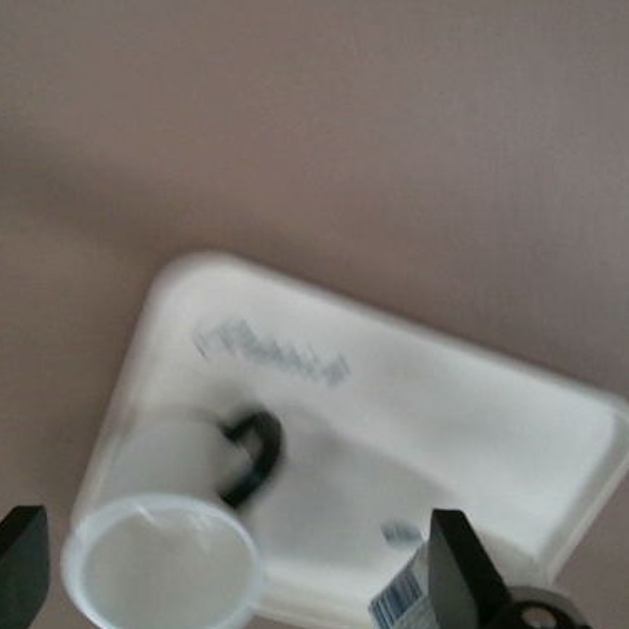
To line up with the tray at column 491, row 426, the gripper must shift right.
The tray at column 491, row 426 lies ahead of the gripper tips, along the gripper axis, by 0.226m.
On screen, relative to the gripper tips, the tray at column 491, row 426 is higher.
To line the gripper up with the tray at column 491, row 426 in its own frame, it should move 0.139m to the right and 0.035m down.
